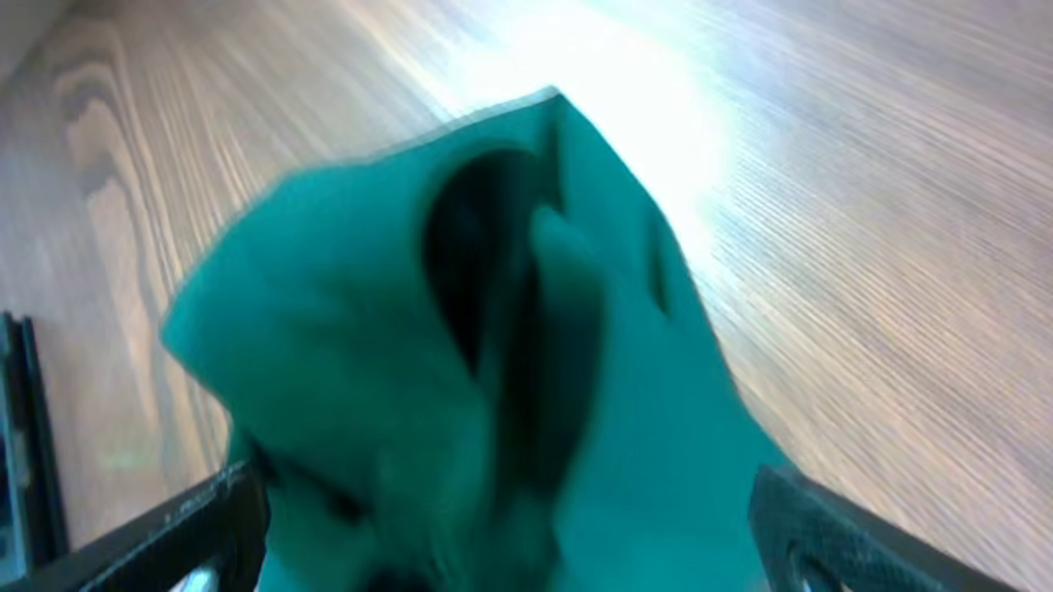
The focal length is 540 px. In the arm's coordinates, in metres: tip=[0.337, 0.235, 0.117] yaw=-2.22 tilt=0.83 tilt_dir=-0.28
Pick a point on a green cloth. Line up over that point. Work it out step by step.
Green cloth: at (675, 451)
Spot straight below the gripper: (640, 485)
Offset right in the picture ≈ 0.015 m
Offset up in the picture ≈ 0.012 m
Picture right, in the arm's axes = (cos(yaw), sin(yaw)) = (cos(-2.22), sin(-2.22)) = (-0.605, -0.797)
Picture up, in the arm's axes = (-sin(yaw), cos(yaw)) = (0.797, -0.605)
Move = offset right · picture right + offset up · picture up = 0.015 · (-0.605, -0.797) + 0.012 · (0.797, -0.605) = (0.000, -0.019) m
Target = tip + move = (0.337, 0.235) + (0.000, -0.019) = (0.337, 0.216) m
Length of the move = √(0.000² + (-0.019)²) = 0.019 m
Lined up already (within 0.02 m)? 0.019 < 0.02, so yes
